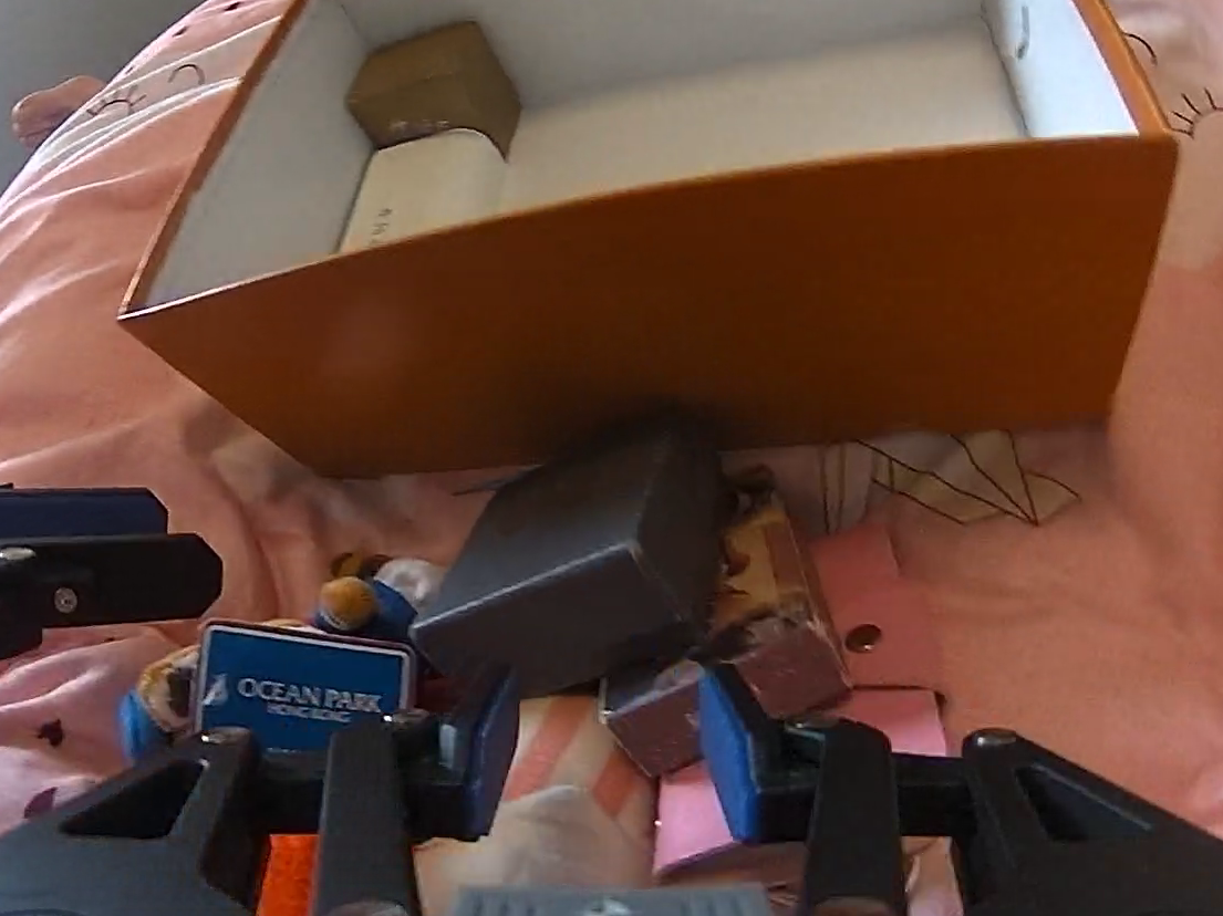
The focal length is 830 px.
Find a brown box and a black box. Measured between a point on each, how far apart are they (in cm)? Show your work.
Brown box: pixel (438, 81), depth: about 33.0 cm
Black box: pixel (586, 570), depth: about 18.4 cm
Offset in the image plane: about 20.9 cm
Depth offset = 33.0 - 18.4 = 14.6 cm
Straight-line distance = sqrt(offset in the image plane^2 + depth offset^2) = sqrt(20.9^2 + 14.6^2) = 25.5 cm
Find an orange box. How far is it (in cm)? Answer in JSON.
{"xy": [838, 165], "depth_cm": 14.8}
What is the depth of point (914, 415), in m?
0.233
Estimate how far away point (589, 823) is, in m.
0.187
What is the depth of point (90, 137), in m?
0.412
